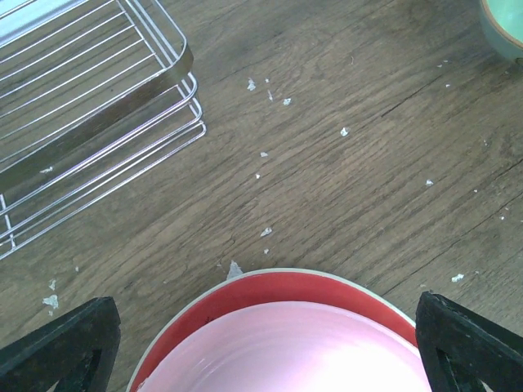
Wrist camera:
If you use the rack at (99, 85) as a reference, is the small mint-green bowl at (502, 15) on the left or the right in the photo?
right
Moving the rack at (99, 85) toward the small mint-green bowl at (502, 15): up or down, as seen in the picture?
up
